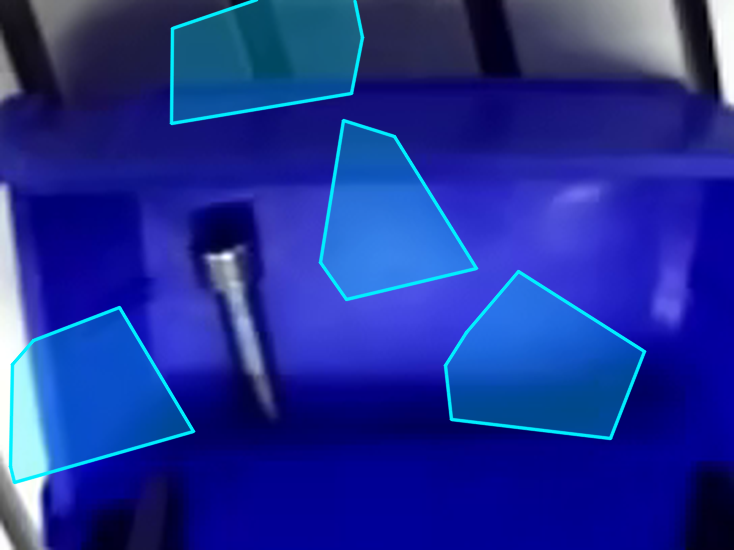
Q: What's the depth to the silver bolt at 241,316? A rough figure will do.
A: Looks like 9 in.
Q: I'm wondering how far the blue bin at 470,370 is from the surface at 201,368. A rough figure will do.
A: Roughly 3 in.
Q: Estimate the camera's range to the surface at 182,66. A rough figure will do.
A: Its depth is about 9 in.
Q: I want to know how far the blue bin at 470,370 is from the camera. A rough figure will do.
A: The depth is 10 in.
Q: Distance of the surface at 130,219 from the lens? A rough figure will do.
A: Around 9 in.
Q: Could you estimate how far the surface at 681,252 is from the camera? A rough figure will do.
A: Estimated at 10 in.
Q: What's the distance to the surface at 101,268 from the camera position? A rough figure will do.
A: It's 9 in away.
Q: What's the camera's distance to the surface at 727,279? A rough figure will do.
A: It's about 9 in away.
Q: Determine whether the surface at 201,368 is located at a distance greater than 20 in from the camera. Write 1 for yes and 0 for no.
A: 0
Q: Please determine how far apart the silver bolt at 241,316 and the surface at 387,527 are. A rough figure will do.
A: Somewhere around 2 in.
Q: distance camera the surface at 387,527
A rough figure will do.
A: Depth: 9 in.
